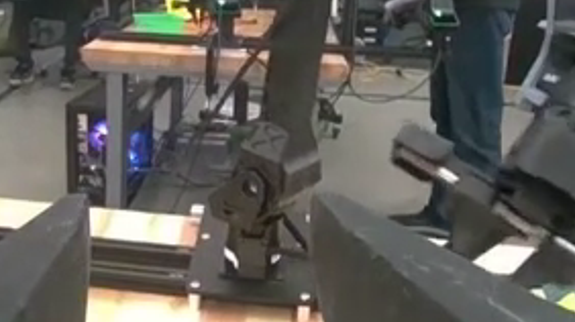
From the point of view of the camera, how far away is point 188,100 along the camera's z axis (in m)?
3.359

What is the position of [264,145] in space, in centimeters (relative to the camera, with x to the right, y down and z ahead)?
(-2.5, -1.5, 64.5)

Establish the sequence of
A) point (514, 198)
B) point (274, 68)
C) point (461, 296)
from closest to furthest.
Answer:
point (461, 296)
point (514, 198)
point (274, 68)

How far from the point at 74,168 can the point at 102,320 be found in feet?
7.086

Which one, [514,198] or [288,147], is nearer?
[514,198]

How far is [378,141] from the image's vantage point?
150.32 inches

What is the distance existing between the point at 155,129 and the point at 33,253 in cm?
302.1

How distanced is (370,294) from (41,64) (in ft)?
16.776

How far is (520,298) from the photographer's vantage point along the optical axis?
0.078m

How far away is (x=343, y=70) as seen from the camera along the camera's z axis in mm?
2016

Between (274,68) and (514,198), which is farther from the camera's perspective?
(274,68)

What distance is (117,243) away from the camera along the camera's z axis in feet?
2.490

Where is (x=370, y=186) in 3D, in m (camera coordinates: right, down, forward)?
(0.356, 0.110, 3.187)

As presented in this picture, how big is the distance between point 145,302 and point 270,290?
0.419 feet

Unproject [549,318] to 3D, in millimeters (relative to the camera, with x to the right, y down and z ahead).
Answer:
(25, 15, 73)

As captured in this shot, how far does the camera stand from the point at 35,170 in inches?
123.38

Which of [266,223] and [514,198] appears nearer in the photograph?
[514,198]

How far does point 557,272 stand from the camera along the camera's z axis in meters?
0.450

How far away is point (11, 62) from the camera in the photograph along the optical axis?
4953 mm

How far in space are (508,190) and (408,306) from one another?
1.302 feet

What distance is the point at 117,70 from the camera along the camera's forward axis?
1876 mm

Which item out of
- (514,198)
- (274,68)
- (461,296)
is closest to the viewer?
(461,296)

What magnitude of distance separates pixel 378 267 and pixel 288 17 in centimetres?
53.0
